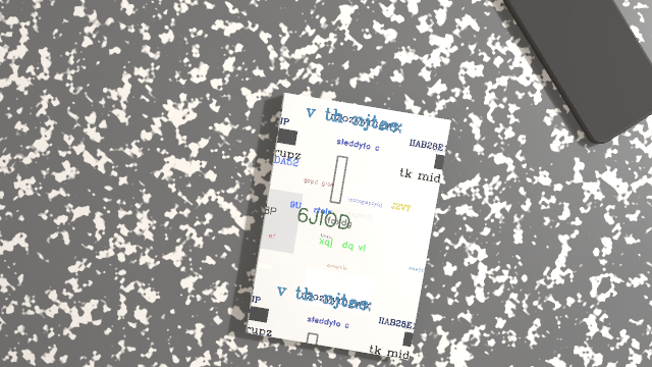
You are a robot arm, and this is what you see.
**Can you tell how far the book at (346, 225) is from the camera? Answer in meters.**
Roughly 0.410 m.

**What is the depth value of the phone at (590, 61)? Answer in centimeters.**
The camera is 40.6 cm from the phone at (590, 61).

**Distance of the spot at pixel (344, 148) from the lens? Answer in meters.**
Looks like 0.407 m.

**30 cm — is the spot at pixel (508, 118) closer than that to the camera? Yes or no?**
No.

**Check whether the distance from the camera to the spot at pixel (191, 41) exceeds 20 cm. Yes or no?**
Yes.

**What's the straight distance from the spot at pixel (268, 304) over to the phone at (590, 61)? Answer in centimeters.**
approx 30.5 cm

